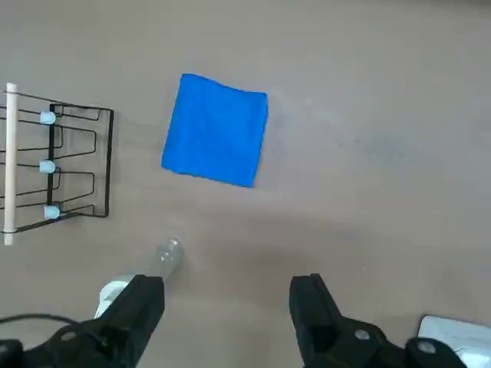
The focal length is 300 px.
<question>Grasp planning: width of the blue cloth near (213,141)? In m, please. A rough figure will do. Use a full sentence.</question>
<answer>The real width of the blue cloth near (213,141) is roughly 0.18 meters.</answer>
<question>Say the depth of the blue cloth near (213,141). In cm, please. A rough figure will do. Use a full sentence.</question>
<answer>In camera coordinates, the blue cloth near (213,141) has a depth of 58 centimeters.</answer>
